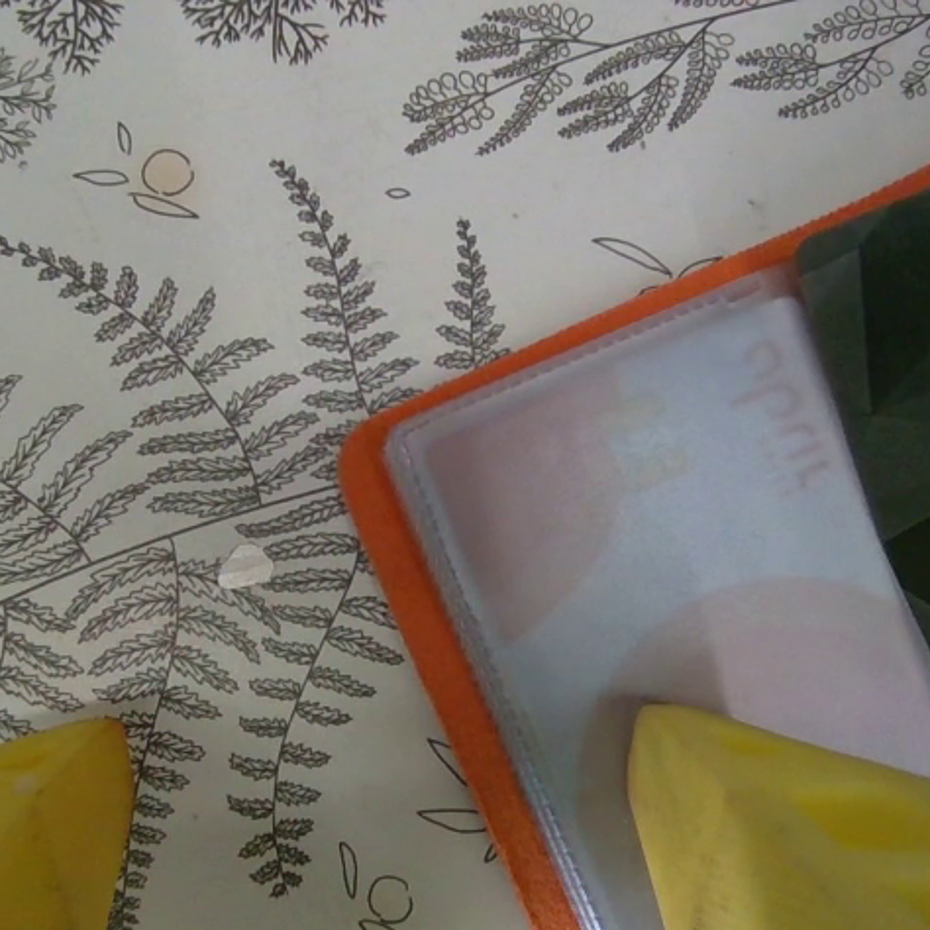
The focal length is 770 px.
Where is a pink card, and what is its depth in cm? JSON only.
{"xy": [671, 569], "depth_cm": 9.8}
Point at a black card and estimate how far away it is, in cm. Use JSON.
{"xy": [909, 373], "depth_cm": 9.6}
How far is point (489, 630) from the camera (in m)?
0.099
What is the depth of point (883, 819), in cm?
6.9
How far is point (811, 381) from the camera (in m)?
0.099
